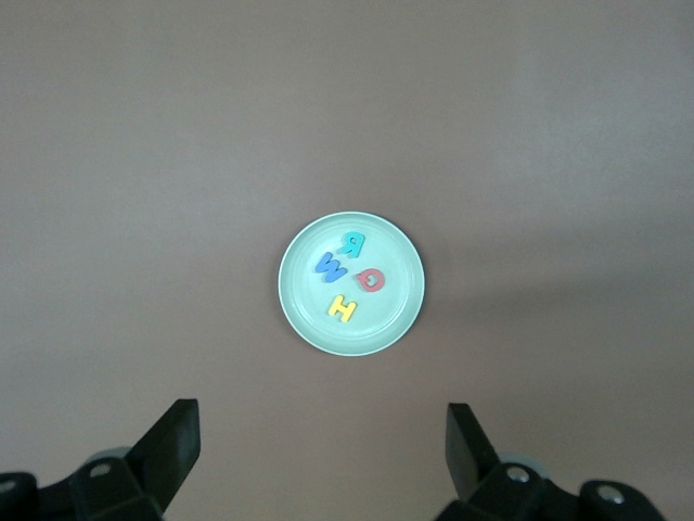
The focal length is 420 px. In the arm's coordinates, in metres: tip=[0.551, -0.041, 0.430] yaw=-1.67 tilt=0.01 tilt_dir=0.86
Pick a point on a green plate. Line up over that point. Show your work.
Green plate: pixel (350, 284)
Spot straight below the gripper: (346, 284)
Error right in the image ≈ 0.006 m
Error up in the image ≈ 0.000 m
Image right, in the arm's axes = (cos(yaw), sin(yaw)) = (cos(-1.67), sin(-1.67)) = (-0.099, -0.995)
Image up, in the arm's axes = (-sin(yaw), cos(yaw)) = (0.995, -0.099)
Move = error right * image right + error up * image up = 0.006 * (-0.099, -0.995) + 0.000 * (0.995, -0.099) = (-0.001, -0.006) m
New position = tip + move = (0.551, -0.041) + (-0.001, -0.006) = (0.550, -0.047) m
Length of the move = sqrt((-0.001)^2 + (-0.006)^2) = 0.006 m
Lined up already (within 0.02 m)? 0.006 < 0.02, so yes
